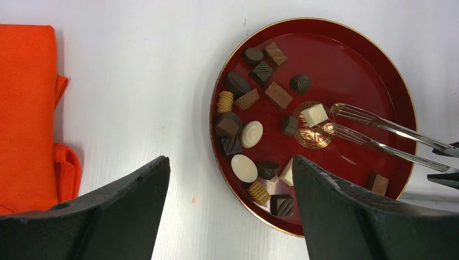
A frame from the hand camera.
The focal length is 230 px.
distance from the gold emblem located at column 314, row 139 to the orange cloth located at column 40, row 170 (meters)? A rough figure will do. 0.34 meters
